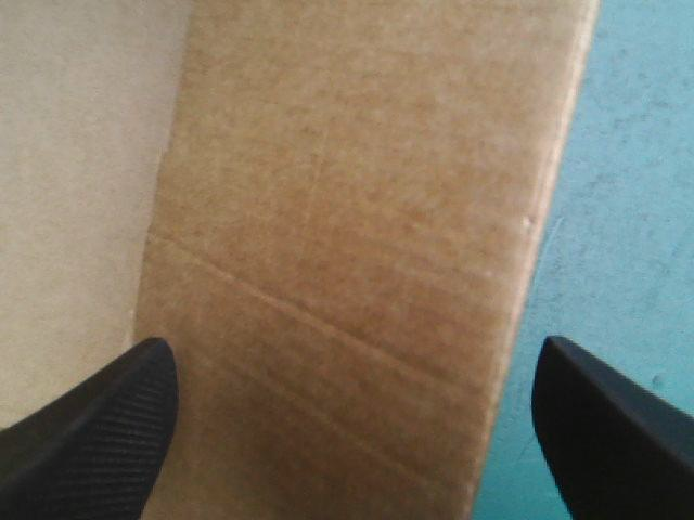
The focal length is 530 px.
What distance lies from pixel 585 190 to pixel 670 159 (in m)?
0.031

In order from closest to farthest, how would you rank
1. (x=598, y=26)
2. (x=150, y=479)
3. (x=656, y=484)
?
(x=656, y=484) < (x=150, y=479) < (x=598, y=26)

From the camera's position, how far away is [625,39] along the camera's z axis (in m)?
0.187

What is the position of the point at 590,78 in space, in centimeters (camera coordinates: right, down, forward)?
(8.5, -5.5, 18.8)

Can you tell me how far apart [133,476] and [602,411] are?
0.086 m

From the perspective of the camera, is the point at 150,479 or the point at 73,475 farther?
the point at 150,479

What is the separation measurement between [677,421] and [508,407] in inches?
4.74

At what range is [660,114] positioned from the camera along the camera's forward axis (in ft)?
0.618

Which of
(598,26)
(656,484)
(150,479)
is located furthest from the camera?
(598,26)

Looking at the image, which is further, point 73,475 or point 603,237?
point 603,237

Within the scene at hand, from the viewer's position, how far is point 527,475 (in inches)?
7.89

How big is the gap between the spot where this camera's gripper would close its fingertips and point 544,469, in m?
0.119

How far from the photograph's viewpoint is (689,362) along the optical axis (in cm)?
19.4

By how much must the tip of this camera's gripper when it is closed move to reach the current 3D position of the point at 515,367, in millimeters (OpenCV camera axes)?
(61, 17, 75)

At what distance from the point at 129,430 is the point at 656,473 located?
8.7cm

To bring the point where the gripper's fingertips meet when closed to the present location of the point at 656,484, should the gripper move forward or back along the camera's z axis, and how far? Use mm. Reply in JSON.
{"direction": "back", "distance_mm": 45}

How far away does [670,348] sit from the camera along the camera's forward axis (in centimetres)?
19.4

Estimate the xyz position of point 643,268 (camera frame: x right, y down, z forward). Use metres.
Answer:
(0.106, 0.012, 0.192)

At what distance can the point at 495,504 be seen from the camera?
7.95 inches

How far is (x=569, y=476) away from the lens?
0.345 feet

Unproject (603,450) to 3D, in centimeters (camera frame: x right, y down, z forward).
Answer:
(4.4, 3.7, 9.3)

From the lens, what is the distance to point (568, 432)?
0.344ft

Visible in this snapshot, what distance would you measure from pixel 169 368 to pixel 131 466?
0.022 m

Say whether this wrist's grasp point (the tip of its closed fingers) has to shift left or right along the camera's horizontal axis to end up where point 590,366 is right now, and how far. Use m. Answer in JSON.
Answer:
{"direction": "right", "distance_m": 0.045}

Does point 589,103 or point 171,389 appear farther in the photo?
point 589,103

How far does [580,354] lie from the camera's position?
0.108m
